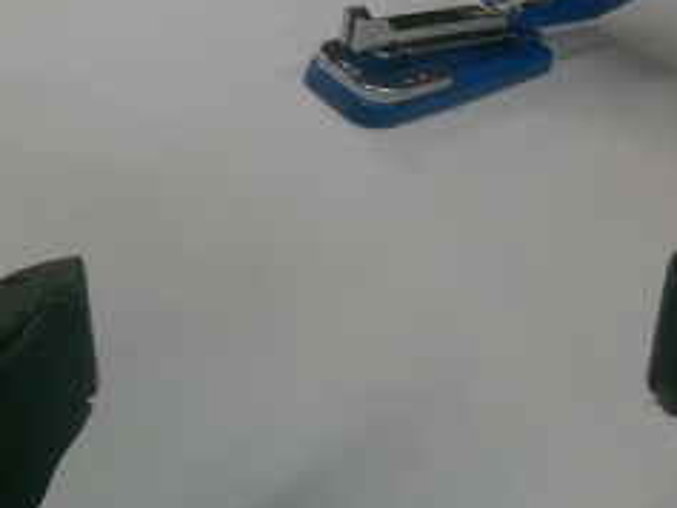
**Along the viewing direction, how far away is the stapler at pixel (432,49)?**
288 mm.

